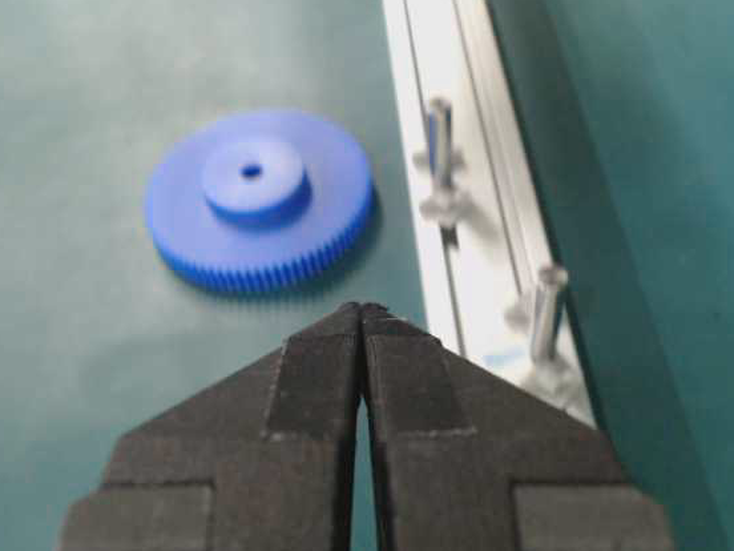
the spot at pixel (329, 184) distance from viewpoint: 45.0 centimeters.
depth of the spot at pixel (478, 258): 40.3 centimeters.
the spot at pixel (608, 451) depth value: 9.1 centimeters.
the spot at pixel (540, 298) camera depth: 32.0 centimeters.
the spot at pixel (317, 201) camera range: 44.3 centimeters.
